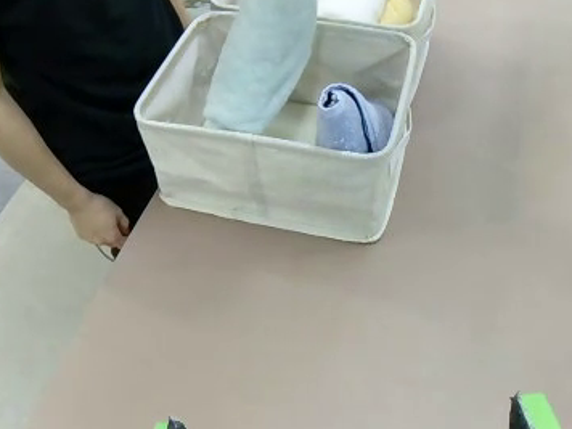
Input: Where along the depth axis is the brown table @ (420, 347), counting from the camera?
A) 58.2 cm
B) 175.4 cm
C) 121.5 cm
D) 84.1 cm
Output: A)
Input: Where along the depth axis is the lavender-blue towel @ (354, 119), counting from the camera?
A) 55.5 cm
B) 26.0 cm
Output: A)
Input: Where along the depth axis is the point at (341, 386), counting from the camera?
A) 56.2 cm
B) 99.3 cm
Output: A)
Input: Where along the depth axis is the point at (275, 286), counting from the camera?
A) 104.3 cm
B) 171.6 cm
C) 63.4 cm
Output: C)
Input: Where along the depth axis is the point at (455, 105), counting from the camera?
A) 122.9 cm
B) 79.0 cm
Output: B)
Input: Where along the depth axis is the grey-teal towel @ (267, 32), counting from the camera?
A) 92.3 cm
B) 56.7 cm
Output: B)
